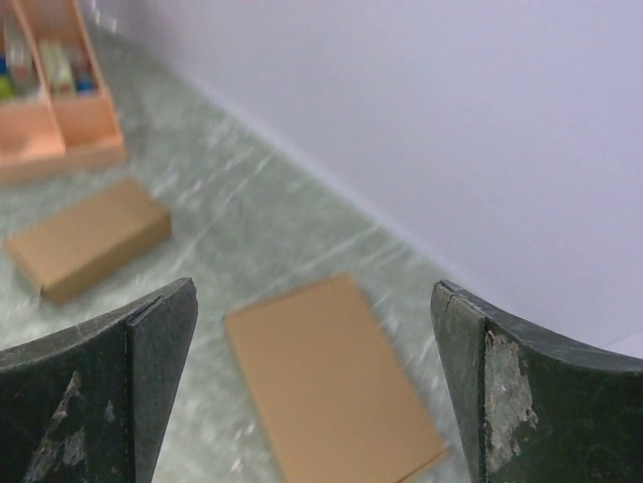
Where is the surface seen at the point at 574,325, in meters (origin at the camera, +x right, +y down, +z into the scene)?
(0.370, 0.131, 0.591)

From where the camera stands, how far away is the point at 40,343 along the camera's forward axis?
87 mm

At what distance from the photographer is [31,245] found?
0.495 m

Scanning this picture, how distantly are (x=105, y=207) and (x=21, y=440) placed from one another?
1.828ft

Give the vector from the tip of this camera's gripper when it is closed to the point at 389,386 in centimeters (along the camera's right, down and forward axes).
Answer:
(7.8, 16.6, 33.9)

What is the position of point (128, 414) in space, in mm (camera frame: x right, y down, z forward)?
(-50, 44, 97)

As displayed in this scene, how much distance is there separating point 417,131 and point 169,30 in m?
0.545

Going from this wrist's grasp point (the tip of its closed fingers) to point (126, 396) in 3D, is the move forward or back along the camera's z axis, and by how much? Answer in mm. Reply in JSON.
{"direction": "back", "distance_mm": 53}

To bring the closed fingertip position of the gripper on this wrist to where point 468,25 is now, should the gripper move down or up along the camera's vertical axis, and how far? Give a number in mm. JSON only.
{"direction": "up", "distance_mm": 254}

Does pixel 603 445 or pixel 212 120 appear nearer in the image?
pixel 603 445

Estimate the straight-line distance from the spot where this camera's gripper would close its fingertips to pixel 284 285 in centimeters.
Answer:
46.0

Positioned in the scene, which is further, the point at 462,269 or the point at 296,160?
the point at 296,160

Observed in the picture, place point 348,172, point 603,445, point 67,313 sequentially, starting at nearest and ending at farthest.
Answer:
1. point 603,445
2. point 67,313
3. point 348,172

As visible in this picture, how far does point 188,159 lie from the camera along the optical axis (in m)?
0.698

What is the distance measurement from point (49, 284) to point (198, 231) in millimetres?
209

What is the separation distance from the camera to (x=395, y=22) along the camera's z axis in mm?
485

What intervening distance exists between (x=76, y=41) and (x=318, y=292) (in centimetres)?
67.3

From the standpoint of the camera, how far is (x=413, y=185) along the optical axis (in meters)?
0.625

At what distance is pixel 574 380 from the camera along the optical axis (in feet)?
0.208

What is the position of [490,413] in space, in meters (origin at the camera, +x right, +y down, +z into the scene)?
(0.039, 0.042, 0.095)

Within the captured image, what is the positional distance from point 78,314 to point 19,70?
17.36 inches

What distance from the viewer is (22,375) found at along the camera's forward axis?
6.5 cm

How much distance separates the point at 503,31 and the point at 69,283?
0.592 meters

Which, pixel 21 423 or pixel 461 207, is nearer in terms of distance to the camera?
pixel 21 423

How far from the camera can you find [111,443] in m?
0.090

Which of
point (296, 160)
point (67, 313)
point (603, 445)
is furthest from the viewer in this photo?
point (296, 160)

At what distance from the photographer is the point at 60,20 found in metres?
0.726
